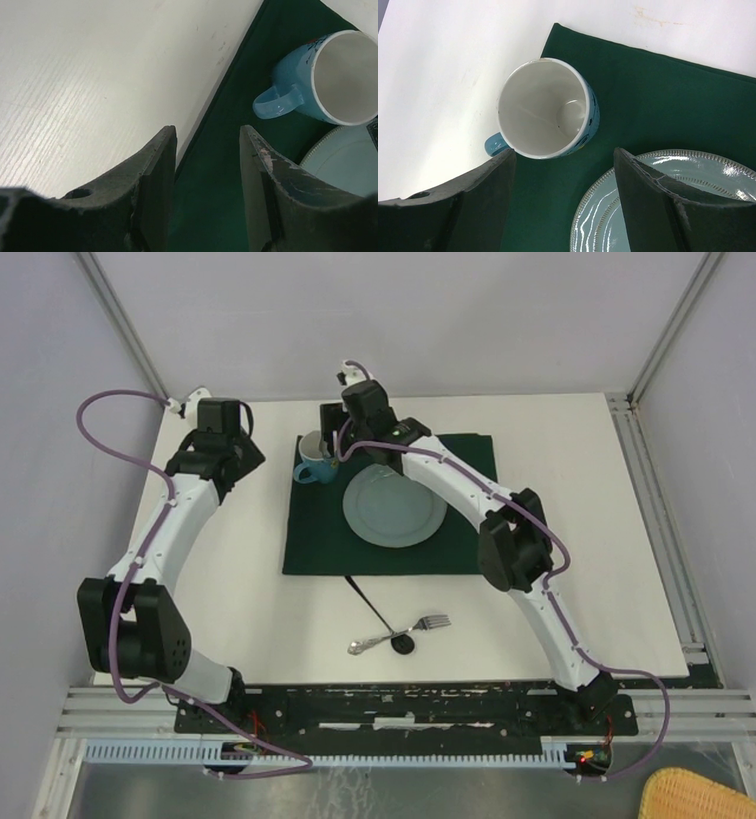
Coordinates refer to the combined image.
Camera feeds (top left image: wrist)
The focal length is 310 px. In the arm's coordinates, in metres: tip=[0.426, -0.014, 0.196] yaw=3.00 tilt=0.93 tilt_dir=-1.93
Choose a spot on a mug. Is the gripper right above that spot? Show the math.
Mug: at (334, 82)
Going straight down, the gripper lands at: (159, 114)
Gap right in the picture ≈ 0.177 m
Gap up in the picture ≈ 0.033 m
Picture right, in the arm's axes = (cos(yaw), sin(yaw)) = (cos(3.00), sin(3.00)) = (-0.990, 0.141)
Picture up, in the arm's axes = (-sin(yaw), cos(yaw)) = (-0.141, -0.990)
Move = gap right * picture right + gap up * picture up = 0.177 * (-0.990, 0.141) + 0.033 * (-0.141, -0.990) = (-0.180, -0.008) m
Target = tip + move = (0.426, -0.014) + (-0.180, -0.008) = (0.246, -0.022) m
Length of the move = sqrt((-0.180)^2 + (-0.008)^2) = 0.180 m
Lined up (within 0.02 m)? 0.180 >= 0.02, so no
